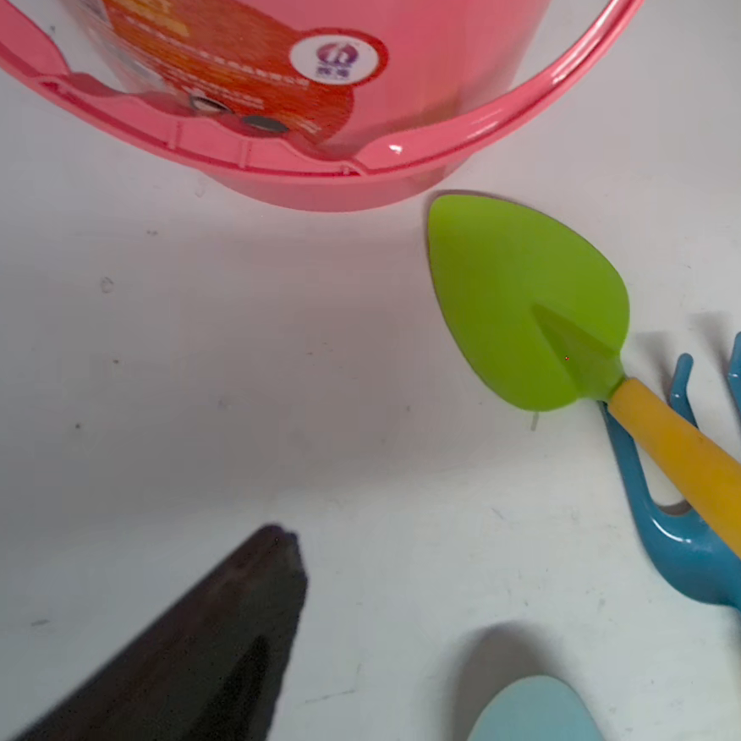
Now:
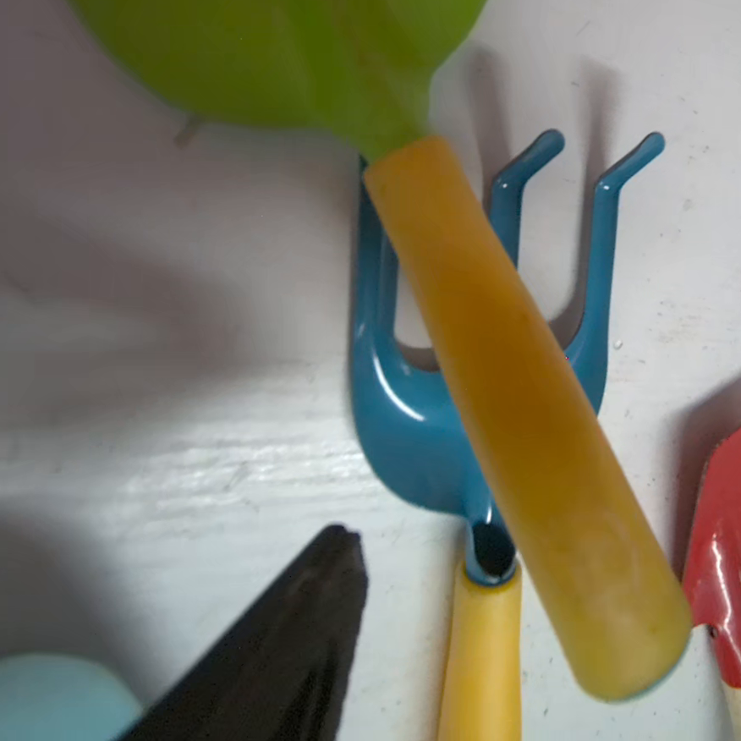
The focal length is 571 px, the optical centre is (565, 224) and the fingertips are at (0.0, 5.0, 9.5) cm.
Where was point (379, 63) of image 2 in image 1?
[595, 357]
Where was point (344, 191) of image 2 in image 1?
[601, 422]
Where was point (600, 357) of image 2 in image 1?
out of view
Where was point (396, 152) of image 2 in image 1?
[616, 392]
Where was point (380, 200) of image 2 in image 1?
[619, 413]
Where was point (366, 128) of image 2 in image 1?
[600, 388]
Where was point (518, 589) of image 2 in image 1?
out of view
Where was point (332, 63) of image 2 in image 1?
[580, 365]
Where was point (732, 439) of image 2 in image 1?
out of view
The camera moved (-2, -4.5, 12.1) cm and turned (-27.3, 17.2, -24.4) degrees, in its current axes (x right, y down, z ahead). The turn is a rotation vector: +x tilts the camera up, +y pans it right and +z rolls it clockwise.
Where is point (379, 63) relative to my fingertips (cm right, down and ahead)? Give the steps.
Same point in image 1: (595, 357)
Lens distortion: small, but non-square pixels can throw off triangulation
Depth by eye ~ 11.0 cm
Right of the camera ~ -3.6 cm
Down from the camera ~ -2.9 cm
Offset = (right, down, depth) - fingertips = (-3.6, -2.9, 11.0) - (0.0, 5.0, 9.5) = (-3.6, -7.9, 1.5) cm
Would closing now pinch that exact spot? no
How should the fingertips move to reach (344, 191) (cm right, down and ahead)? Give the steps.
Same point in image 1: (601, 422)
Lens distortion: small, but non-square pixels can throw off triangulation
Depth by eye ~ 12.2 cm
Right of the camera = (x - centre x) * depth / focal length = (344 - 565) * 12.2 / 571 = -4.7 cm
Down from the camera = (y - centre y) * depth / focal length = (191 - 224) * 12.2 / 571 = -0.7 cm
Offset = (right, down, depth) - fingertips = (-4.7, -0.7, 12.2) - (0.0, 5.0, 9.5) = (-4.7, -5.7, 2.7) cm
Would closing now pinch that exact spot? no
